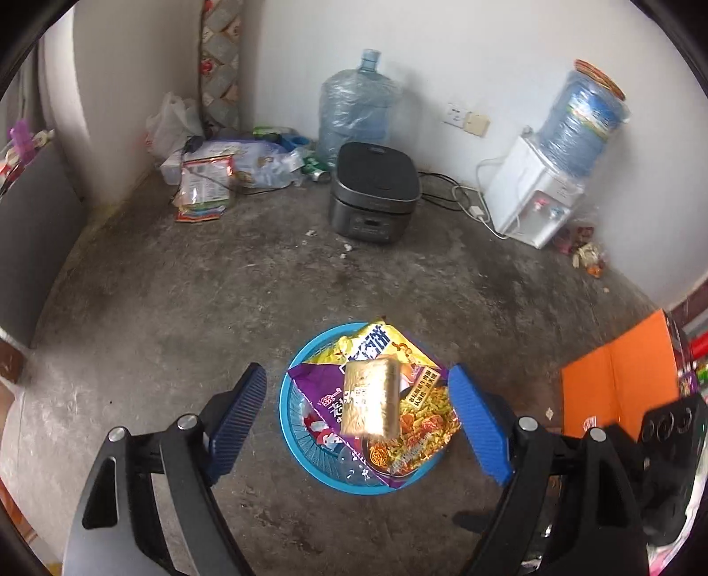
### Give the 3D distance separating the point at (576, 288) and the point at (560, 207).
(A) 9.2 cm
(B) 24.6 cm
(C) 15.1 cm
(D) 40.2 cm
D

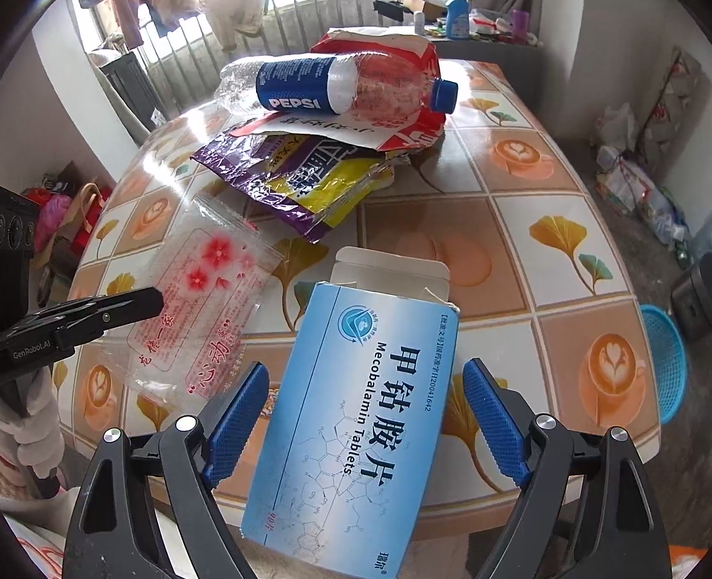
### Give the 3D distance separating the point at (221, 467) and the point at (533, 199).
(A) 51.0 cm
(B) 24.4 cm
B

